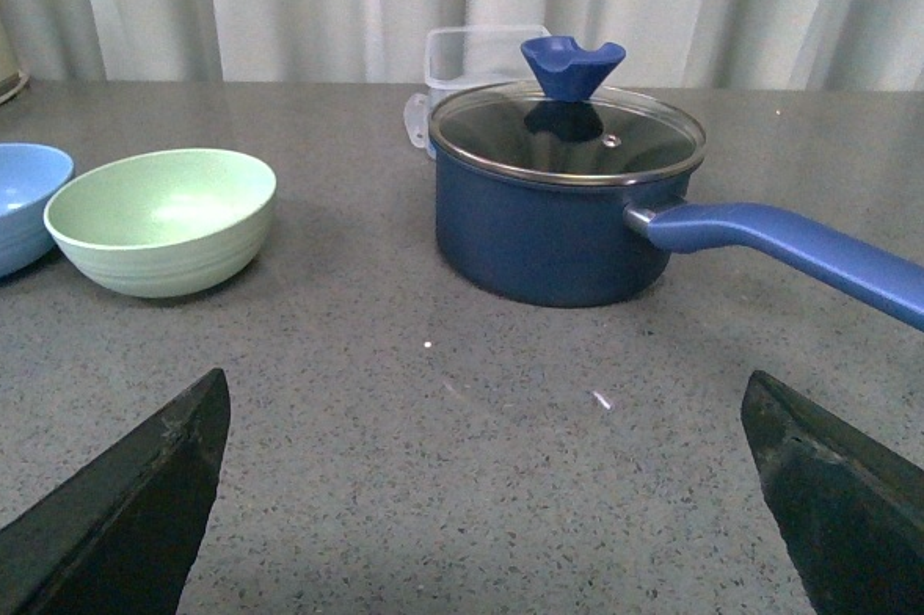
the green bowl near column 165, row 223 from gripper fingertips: 0.392 m.
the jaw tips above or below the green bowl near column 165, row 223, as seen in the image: Below.
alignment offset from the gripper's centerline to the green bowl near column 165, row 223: Left by 0.191 m, down by 0.137 m.
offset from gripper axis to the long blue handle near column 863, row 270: Right by 0.163 m, down by 0.059 m.
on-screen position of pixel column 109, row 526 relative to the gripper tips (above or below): Below.
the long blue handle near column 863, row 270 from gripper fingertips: 0.216 m.
